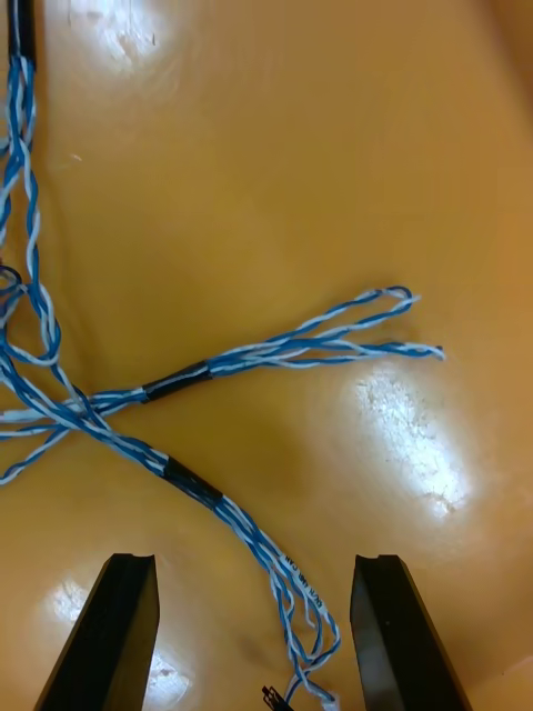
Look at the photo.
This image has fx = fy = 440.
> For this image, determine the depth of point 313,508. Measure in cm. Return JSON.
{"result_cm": 13.2}
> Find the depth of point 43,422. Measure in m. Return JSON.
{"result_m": 0.114}
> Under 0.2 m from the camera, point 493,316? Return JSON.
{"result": true}
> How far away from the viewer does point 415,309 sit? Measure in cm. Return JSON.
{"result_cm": 12.1}
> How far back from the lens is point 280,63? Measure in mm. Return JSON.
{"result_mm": 103}
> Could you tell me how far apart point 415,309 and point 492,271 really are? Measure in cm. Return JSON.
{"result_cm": 2.4}
